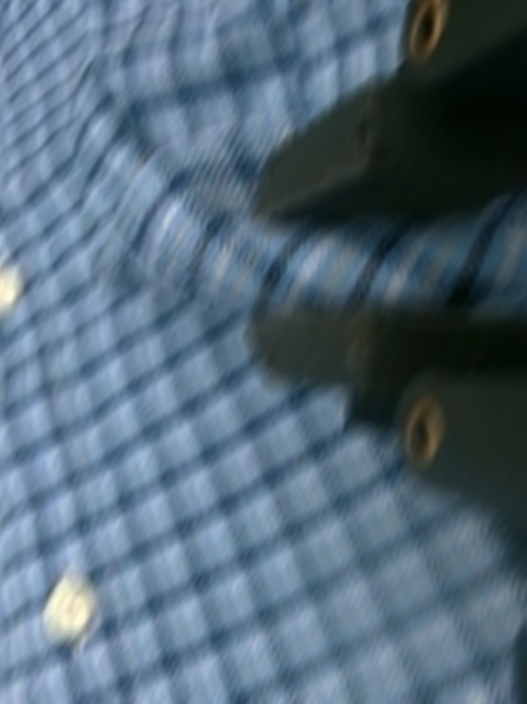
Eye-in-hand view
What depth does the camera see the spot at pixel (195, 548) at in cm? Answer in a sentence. The depth is 14.0 cm.
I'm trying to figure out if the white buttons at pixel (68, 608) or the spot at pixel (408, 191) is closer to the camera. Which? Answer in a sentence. The spot at pixel (408, 191) is the nearer one.
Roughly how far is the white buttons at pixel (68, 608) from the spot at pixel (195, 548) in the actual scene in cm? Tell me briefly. Around 3.0 cm, point to point.
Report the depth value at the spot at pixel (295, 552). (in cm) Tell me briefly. Estimated at 13.0 cm.
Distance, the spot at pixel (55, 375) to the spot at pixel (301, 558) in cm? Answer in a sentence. They're about 7.3 cm apart.
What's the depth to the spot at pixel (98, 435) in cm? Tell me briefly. 15.8 cm from the camera.
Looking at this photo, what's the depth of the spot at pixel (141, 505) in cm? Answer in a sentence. The depth is 14.8 cm.
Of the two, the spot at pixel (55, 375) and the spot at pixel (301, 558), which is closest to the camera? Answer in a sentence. The spot at pixel (301, 558) is closest.
